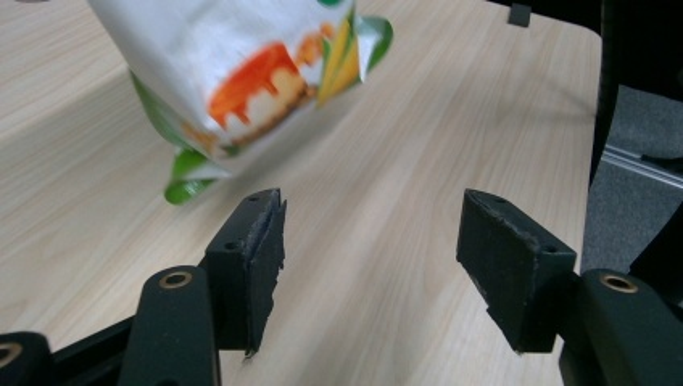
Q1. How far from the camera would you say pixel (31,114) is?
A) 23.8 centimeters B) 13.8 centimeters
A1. A

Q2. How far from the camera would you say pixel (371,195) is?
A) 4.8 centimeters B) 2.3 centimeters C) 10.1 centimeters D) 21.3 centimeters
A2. D

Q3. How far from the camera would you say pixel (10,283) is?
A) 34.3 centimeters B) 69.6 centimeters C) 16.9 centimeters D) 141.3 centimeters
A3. C

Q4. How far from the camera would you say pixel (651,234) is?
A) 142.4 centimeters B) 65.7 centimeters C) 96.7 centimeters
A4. C

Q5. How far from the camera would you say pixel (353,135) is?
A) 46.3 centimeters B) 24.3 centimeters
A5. B

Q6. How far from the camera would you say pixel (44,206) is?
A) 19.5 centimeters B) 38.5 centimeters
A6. A

